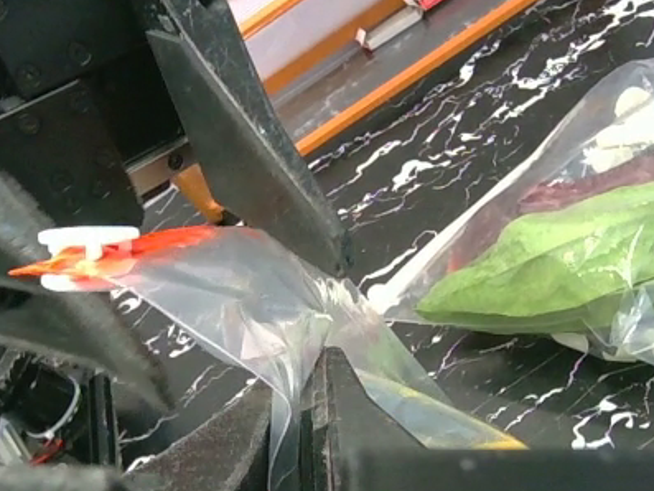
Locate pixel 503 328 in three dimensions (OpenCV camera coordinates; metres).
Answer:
(0.110, 0.052, 0.399)

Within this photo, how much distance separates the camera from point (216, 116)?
6.90 inches

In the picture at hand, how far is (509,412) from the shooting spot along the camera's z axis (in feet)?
1.33

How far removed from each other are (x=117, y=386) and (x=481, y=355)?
365mm

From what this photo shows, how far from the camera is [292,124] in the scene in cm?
76.5

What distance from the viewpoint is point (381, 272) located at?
545 millimetres

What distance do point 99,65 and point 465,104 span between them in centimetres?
50.1

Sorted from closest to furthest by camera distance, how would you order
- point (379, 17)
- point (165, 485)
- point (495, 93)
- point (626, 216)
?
point (165, 485), point (626, 216), point (495, 93), point (379, 17)

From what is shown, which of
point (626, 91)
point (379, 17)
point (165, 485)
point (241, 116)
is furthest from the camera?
point (379, 17)

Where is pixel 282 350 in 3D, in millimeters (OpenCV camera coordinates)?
(-9, 22, 132)

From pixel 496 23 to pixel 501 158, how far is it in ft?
0.61

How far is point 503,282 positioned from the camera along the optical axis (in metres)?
0.38

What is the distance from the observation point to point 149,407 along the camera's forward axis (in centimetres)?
58.1

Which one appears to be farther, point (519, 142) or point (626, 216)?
point (519, 142)

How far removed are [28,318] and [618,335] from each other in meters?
0.29

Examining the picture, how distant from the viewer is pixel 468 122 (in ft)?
2.02

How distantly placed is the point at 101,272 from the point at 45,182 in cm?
6.4

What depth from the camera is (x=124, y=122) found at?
199 mm

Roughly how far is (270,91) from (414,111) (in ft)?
0.75

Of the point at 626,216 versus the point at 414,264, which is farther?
the point at 414,264

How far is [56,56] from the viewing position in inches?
6.98

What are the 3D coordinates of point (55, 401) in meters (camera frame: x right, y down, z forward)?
(-0.249, 0.143, 0.590)

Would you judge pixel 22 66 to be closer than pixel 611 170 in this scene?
Yes
